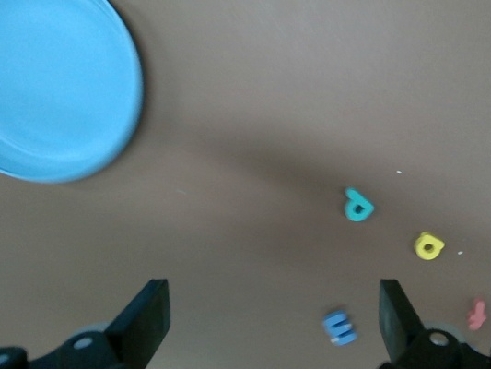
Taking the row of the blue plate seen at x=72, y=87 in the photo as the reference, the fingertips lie below it.
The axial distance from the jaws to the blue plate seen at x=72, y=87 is 18.5 centimetres.
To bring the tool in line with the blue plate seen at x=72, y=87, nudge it left.
